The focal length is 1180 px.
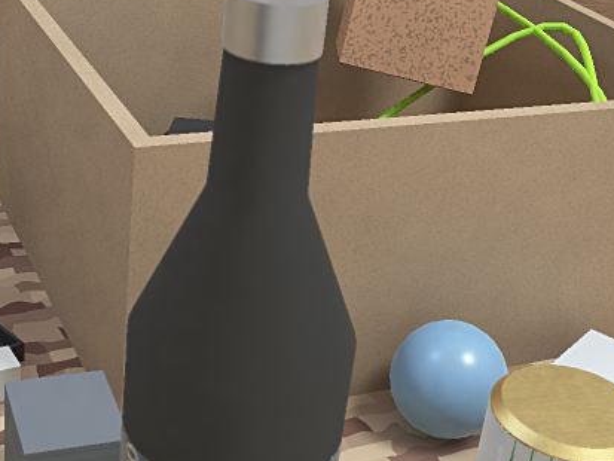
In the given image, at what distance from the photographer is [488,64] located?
0.956 metres

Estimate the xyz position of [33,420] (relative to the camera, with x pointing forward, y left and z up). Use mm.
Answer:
(549, 128, -89)

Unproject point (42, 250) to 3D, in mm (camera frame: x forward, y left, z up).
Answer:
(745, 169, -13)

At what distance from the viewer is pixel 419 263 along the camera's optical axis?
662 mm

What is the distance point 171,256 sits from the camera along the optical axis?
36.9 centimetres

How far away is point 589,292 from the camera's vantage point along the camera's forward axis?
28.91 inches

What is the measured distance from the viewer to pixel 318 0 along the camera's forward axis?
33.2 centimetres

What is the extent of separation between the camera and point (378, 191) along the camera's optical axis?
0.625 m

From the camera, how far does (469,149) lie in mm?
639

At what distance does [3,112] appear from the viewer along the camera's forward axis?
0.809m

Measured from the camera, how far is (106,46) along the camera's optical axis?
832 mm

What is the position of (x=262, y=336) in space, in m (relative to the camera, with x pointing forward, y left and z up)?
(0.355, 0.014, -0.032)
